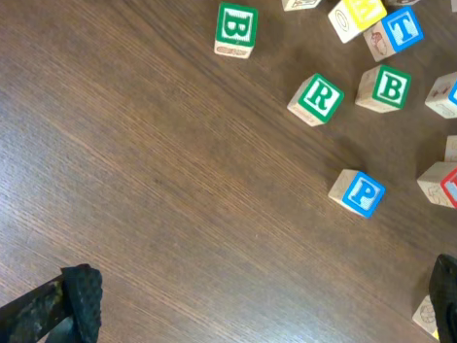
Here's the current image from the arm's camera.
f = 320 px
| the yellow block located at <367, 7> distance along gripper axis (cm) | 21.9 |
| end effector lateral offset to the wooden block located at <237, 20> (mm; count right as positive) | -14 |
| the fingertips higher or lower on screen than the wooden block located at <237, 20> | lower |
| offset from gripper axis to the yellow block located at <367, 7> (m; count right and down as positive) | (+0.091, -0.078) |
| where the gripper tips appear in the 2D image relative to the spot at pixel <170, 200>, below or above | below |
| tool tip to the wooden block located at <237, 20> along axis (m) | 0.196 |
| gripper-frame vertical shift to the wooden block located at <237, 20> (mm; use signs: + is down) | -68 |
